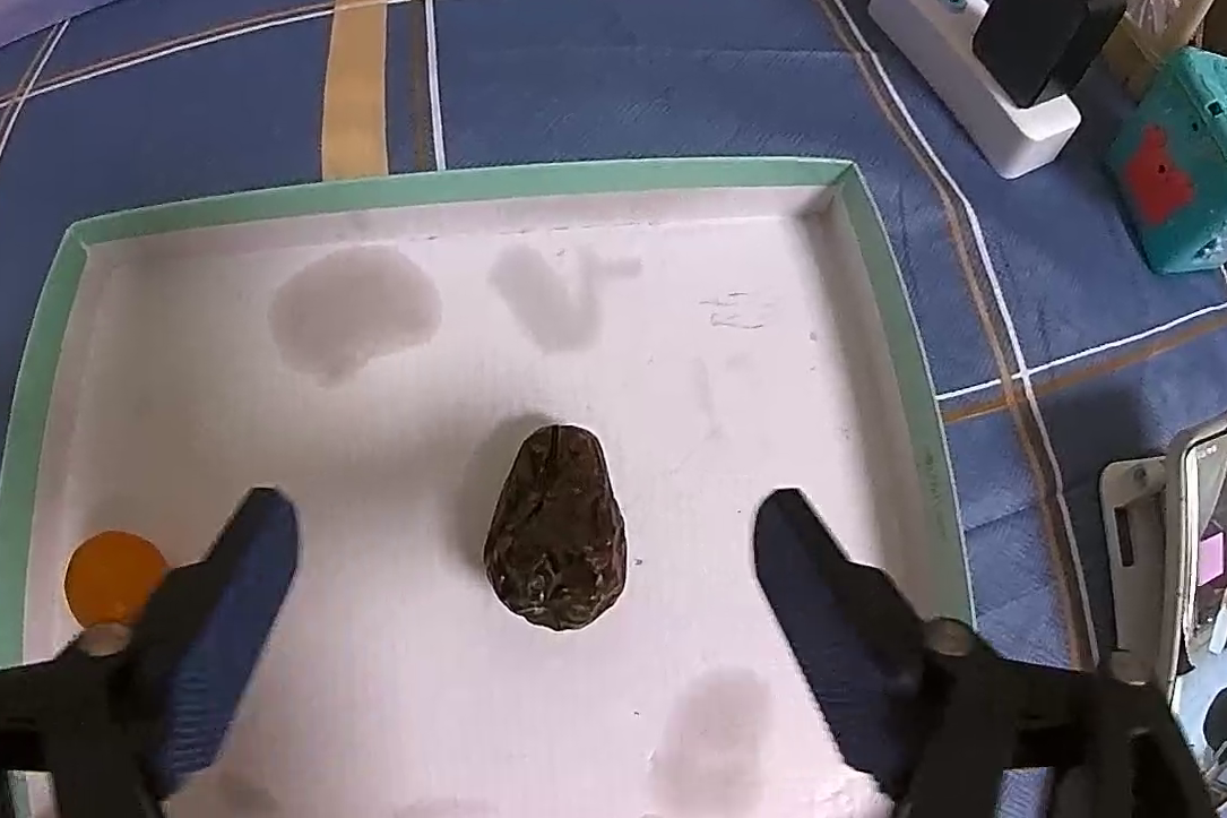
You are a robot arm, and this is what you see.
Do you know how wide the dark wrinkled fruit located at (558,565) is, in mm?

34 mm

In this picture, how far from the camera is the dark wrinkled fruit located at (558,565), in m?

0.162 m

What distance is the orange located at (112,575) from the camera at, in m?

0.166 m

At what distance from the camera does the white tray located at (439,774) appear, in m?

0.165 m

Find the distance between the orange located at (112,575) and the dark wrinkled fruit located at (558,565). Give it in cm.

12.9 cm

